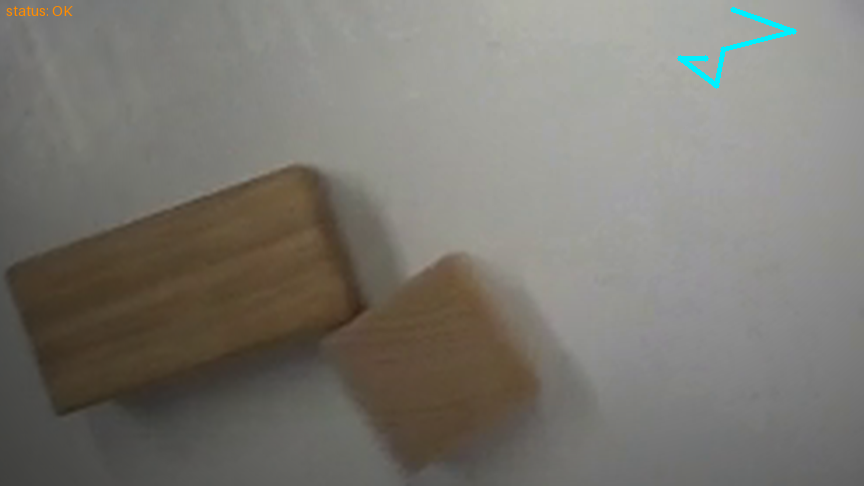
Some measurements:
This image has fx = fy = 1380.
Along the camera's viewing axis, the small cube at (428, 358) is 0.258 metres out.
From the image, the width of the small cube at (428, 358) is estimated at 0.033 metres.
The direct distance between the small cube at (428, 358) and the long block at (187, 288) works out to 0.047 metres.
